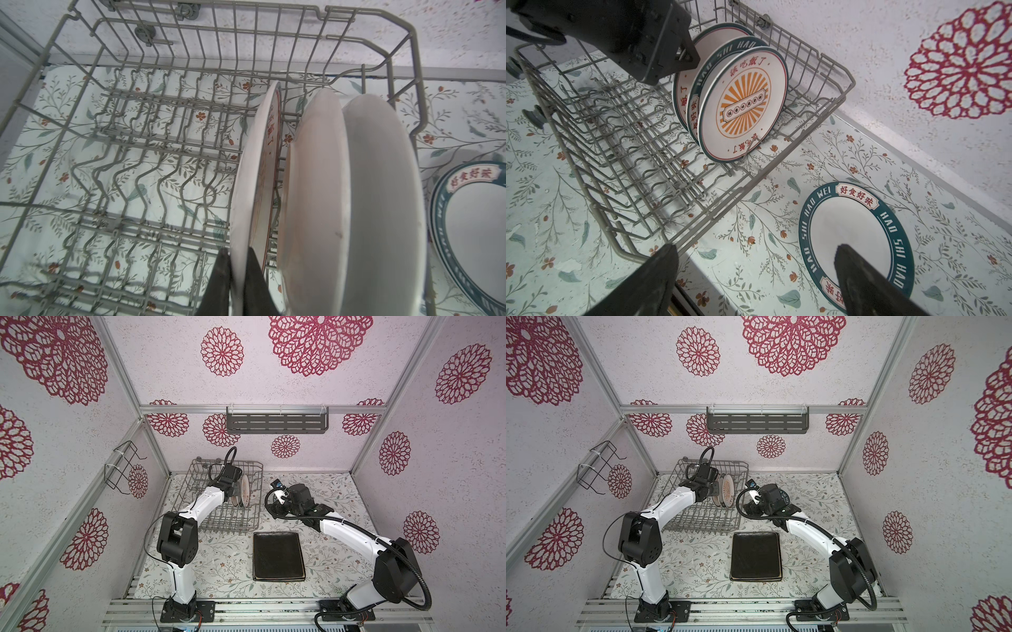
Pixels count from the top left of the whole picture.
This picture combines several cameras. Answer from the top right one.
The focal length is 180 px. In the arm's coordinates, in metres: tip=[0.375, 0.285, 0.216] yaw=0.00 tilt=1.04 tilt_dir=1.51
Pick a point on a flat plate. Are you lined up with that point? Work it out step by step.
Flat plate: at (856, 227)
Where the gripper would land, going straight down: (742, 268)
Gap right in the image ≈ 0.193 m
Gap up in the image ≈ 0.054 m
Image right, in the arm's axes = (cos(yaw), sin(yaw)) = (cos(0.00), sin(0.00)) = (1.000, 0.000)
Image up, in the arm's axes = (-sin(yaw), cos(yaw)) = (0.000, 1.000)
Move = gap right × image right + gap up × image up = 0.193 × (1.000, 0.000) + 0.054 × (0.000, 1.000) = (0.193, 0.054) m
Goal = tip + move = (0.375, 0.285) + (0.193, 0.054) = (0.568, 0.339) m
Distance to move = √(0.193² + 0.054²) = 0.200 m
Lined up (within 0.02 m)? 0.200 ≥ 0.02, so no
